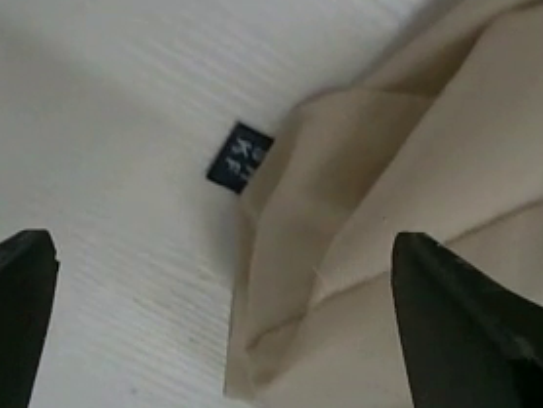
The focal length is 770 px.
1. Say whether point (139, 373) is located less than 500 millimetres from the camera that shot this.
Yes.
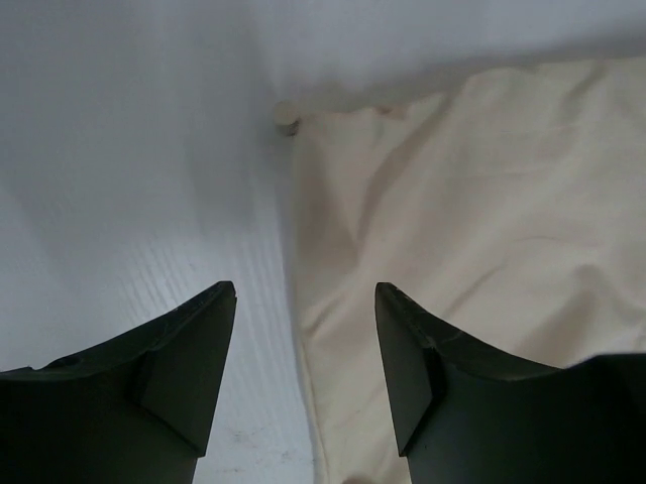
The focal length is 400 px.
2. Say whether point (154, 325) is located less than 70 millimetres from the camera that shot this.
No.
